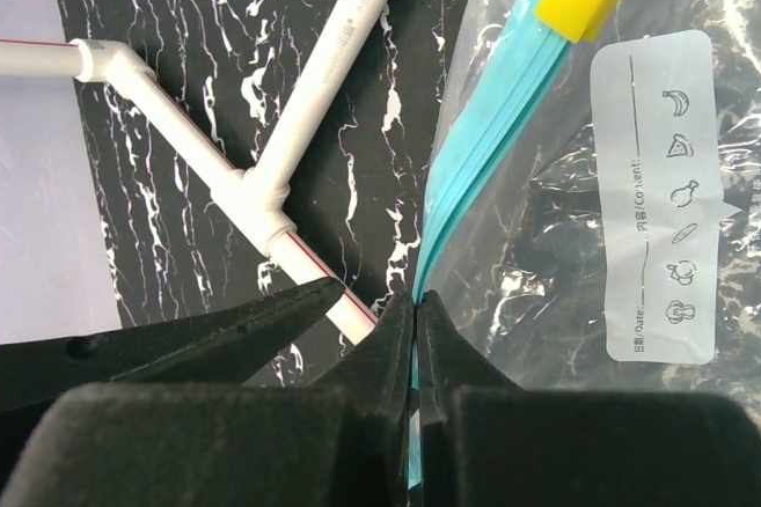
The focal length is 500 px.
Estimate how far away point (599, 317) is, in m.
0.28
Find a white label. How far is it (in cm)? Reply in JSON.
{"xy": [660, 198], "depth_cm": 25.5}
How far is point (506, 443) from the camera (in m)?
0.03
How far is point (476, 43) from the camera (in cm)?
28.7
